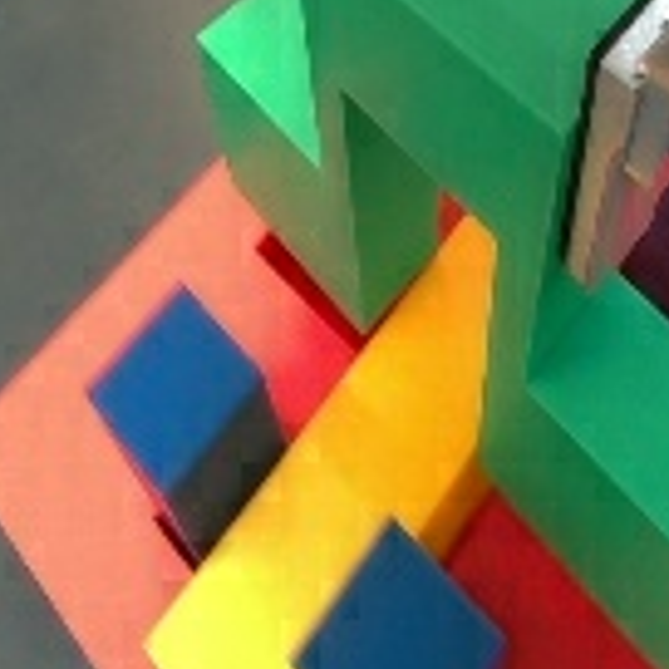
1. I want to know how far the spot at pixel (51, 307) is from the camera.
336 millimetres
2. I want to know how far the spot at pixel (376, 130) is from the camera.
173 millimetres
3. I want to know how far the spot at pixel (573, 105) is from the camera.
112 millimetres
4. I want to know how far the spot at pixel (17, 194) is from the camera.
364 millimetres
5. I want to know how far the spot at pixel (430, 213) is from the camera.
208 millimetres
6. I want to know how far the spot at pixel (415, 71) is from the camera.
133 millimetres
